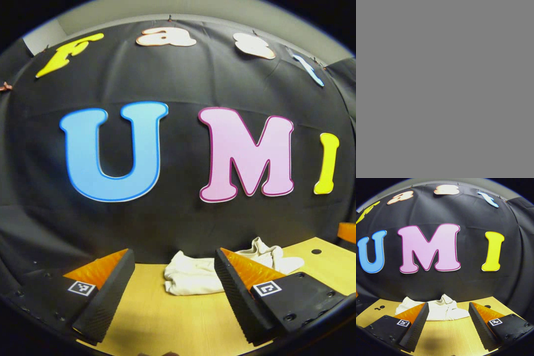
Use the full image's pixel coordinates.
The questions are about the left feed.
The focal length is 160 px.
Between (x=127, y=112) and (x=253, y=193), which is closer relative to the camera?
(x=127, y=112)

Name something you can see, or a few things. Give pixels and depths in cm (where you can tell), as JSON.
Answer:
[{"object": "wooden table", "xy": [166, 315]}, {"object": "cream-white garment", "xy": [201, 274], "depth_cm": 43.0}]

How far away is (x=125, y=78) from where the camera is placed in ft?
1.197

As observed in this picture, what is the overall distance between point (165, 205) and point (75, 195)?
28.2 centimetres

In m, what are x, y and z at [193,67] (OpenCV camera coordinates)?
(0.049, -0.384, 0.371)

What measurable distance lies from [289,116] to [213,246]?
57.1 centimetres

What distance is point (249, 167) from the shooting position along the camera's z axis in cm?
40.6

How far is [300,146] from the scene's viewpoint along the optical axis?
413mm

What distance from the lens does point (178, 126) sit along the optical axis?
0.387 m

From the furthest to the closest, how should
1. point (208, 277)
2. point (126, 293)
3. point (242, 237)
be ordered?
point (242, 237) → point (208, 277) → point (126, 293)

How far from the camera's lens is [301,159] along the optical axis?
1.378 ft

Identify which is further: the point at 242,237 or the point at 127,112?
the point at 242,237

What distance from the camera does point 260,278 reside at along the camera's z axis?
0.231 ft

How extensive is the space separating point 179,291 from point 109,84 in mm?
723

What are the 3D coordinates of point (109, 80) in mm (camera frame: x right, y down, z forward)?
(-207, -337, 362)

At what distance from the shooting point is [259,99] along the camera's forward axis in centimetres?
38.8

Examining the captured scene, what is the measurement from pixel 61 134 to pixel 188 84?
40.9 centimetres

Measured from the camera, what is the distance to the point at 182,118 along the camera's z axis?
1.262ft
